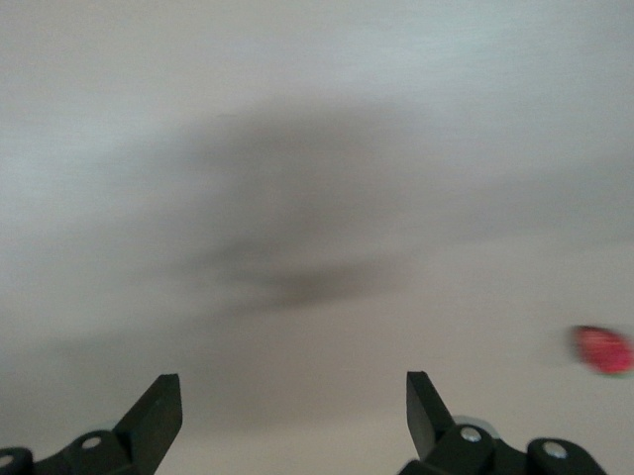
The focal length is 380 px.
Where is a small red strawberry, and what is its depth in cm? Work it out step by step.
Location: (604, 348)
Endpoints: (603, 329), (603, 373)
Size in the image = 373 - 329 = 44 px
Actual size ≈ 3.2 cm
Depth = focal length · actual size / size in the image = 380 · 3.2 / 44 = 27.6 cm
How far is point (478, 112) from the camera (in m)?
0.24
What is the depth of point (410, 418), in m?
0.14
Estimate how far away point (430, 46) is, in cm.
22.8
